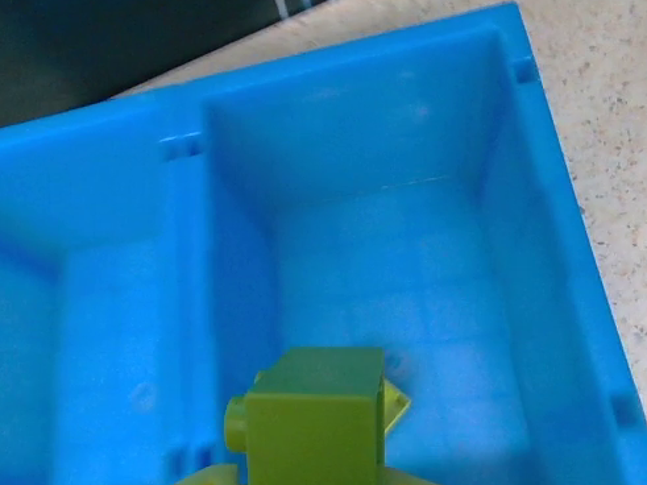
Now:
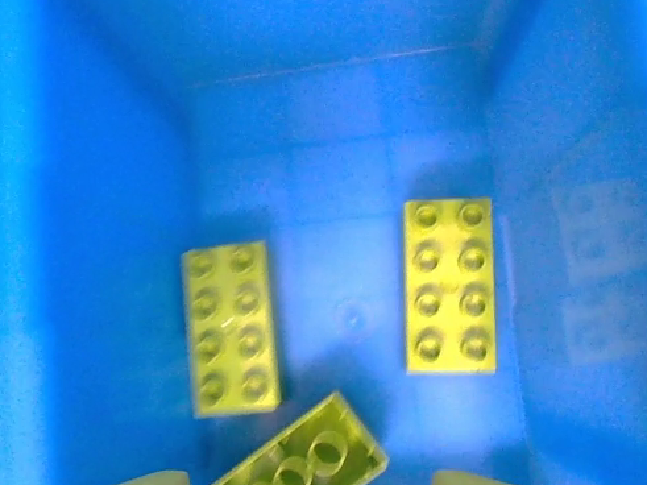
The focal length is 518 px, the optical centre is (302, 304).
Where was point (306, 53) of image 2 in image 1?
[353, 185]
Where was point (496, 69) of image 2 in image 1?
[480, 188]
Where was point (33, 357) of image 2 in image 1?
[214, 345]
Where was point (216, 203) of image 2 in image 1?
[294, 284]
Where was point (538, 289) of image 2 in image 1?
[519, 324]
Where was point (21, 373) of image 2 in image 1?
[207, 354]
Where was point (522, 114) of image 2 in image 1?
[496, 213]
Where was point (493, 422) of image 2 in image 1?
[503, 430]
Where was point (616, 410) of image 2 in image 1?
[563, 381]
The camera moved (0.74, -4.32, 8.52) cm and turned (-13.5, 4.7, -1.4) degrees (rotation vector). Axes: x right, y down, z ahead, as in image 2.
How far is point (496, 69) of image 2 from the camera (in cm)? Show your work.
Same point in image 1: (480, 188)
Lens distortion: small
Without the rotation = (480, 188) rotated by (13.5, -4.7, 1.4) degrees = (451, 59)
Parallax in x = 451 - 496 = -45 px
Pixels from centre = 451 - 302 = 149 px
Depth = (focal length * move right - pixels from centre * move ahead) / parallax = (518 * 0.74 - 149 * 8.52) / (-45) = (383.32 - 1269.48) / (-45) = -886.16 / (-45) = 19.7 cm
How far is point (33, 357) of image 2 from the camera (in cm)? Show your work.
Same point in image 1: (214, 345)
Lens distortion: small
Without the rotation = (214, 345) rotated by (13.5, -4.7, 1.4) degrees = (169, 219)
Parallax in y = 219 - 357 = -138 px
Pixels from centre = 219 - 304 = -85 px
Depth = (focal length * move down - pixels from centre * move ahead) / parallax = (518 * (-4.32) - (-85) * 8.52) / (-138) = (-2237.76 - (-724.2)) / (-138) = -1513.56 / (-138) = 11.0 cm
